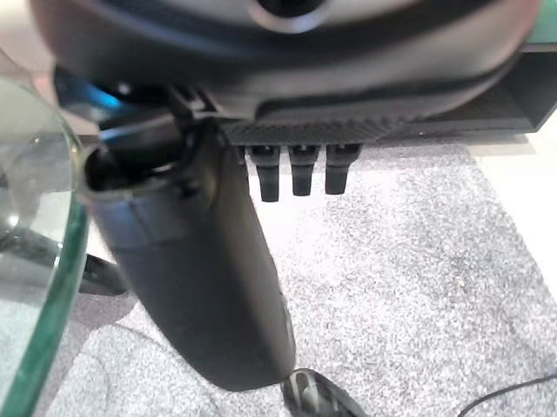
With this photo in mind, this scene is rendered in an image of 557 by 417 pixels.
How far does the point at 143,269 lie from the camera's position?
57mm

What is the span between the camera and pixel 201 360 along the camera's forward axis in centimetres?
7.4

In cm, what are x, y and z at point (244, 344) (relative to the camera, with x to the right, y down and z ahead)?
(-0.9, 3.6, 7.4)

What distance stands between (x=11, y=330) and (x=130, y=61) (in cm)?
12.6

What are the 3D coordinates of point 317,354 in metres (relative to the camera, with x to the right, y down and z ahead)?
(0.057, 0.199, 0.377)

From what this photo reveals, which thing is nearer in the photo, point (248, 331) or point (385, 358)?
point (248, 331)

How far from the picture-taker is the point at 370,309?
398mm

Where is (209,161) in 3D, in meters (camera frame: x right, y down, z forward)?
(-0.014, -0.011, 0.054)

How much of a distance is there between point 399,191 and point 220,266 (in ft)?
1.67

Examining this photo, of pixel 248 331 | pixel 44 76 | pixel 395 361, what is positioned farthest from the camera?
pixel 44 76

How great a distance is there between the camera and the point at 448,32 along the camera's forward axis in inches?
1.62

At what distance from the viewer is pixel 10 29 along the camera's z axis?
40.1 cm

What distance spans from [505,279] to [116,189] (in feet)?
1.71

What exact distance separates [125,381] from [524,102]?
2.904 ft

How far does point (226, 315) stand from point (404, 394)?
37.9 cm

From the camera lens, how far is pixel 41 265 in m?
0.12

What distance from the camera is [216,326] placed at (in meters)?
0.07

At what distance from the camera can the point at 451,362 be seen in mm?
347

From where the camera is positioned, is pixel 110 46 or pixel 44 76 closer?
pixel 110 46

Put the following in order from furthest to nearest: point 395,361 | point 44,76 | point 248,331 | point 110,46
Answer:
point 44,76
point 395,361
point 248,331
point 110,46

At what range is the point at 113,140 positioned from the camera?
0.170ft

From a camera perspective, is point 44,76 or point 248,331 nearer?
point 248,331

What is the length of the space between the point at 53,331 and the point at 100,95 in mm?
107
